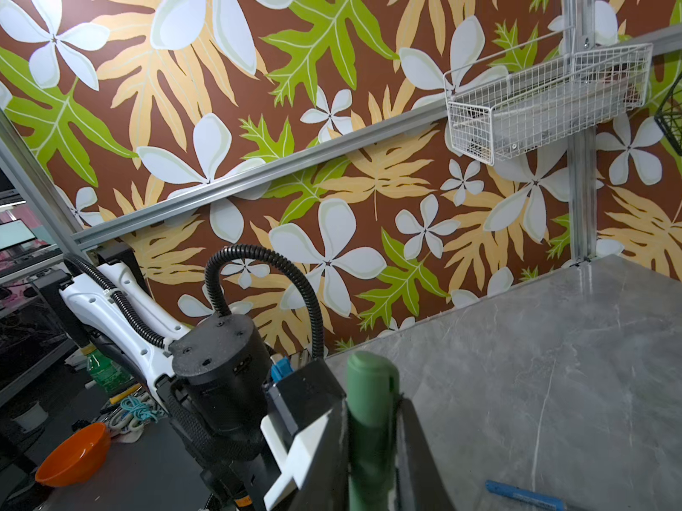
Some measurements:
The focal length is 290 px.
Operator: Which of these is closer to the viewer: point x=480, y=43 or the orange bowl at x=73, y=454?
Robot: Going with point x=480, y=43.
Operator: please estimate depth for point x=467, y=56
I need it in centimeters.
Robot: The camera is 52.6 cm from point x=467, y=56.
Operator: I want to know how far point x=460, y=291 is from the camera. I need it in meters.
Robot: The depth is 0.704 m.
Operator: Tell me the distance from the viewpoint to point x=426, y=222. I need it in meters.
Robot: Looks like 0.636 m.
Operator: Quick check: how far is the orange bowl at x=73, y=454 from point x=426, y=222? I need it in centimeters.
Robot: About 86.7 cm, straight-line.
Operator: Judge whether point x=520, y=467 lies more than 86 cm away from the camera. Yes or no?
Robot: no
